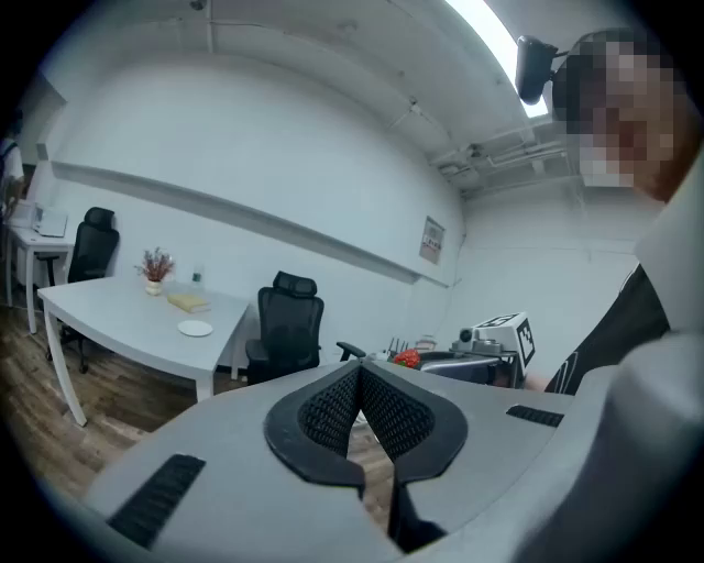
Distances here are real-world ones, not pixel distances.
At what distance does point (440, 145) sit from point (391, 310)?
214.9 centimetres

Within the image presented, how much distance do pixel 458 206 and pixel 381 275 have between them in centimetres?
175.3

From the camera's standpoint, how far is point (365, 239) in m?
1.52

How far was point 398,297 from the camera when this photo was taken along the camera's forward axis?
6.495 feet

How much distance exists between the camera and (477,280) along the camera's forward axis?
1.97 metres

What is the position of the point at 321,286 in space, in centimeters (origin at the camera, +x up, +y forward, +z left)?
(-4.8, 152.5, 30.5)

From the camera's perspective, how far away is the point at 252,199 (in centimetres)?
105.1

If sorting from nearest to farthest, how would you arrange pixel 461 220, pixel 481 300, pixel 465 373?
1. pixel 465 373
2. pixel 481 300
3. pixel 461 220

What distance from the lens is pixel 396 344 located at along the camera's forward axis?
2.05 m

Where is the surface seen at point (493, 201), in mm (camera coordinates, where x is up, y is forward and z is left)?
(1196, 1919, -2078)

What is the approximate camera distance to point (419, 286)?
2015 mm

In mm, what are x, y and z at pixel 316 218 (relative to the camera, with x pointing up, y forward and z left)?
(517, 1292, 313)

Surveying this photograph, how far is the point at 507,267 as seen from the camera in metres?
1.67

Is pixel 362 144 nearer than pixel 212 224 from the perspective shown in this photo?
No

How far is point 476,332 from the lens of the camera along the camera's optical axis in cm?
19.7

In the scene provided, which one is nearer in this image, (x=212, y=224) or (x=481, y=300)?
(x=212, y=224)

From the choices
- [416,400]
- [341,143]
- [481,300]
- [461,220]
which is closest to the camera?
[416,400]

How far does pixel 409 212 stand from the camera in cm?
174.5

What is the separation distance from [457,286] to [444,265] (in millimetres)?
399

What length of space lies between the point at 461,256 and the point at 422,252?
87.3 centimetres

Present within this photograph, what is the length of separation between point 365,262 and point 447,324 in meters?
1.56

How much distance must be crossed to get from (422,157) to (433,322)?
7.392 feet

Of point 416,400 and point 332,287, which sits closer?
point 416,400
